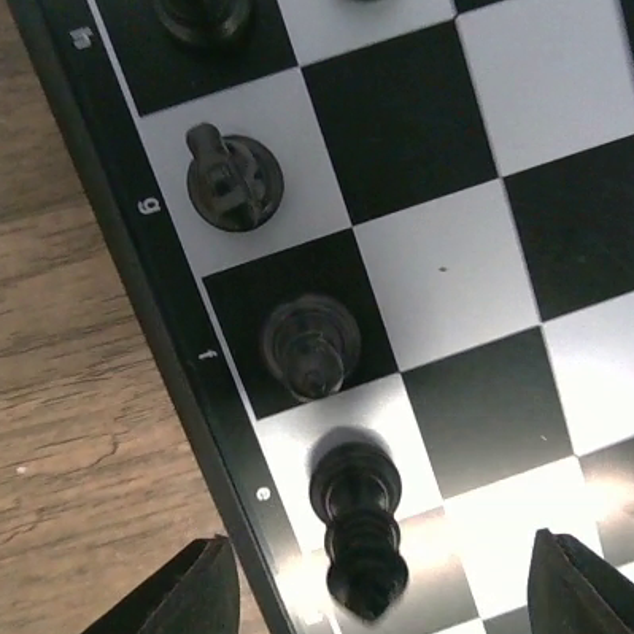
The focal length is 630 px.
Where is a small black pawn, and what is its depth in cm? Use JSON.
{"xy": [355, 491], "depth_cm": 12.4}
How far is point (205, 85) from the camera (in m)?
0.116
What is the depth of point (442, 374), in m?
0.132
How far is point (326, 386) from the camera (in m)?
0.097
